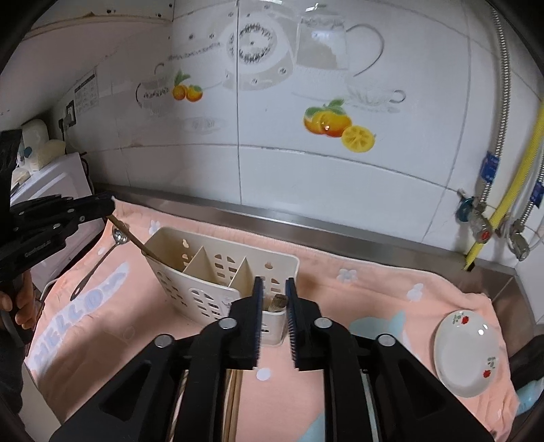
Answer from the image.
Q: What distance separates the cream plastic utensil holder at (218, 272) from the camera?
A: 11.5 inches
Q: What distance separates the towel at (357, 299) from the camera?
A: 13.4 inches
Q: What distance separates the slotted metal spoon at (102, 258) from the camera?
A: 15.4 inches
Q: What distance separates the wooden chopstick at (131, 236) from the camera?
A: 8.1 inches
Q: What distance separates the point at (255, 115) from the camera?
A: 10.5 inches
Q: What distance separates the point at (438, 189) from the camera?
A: 9.2 inches
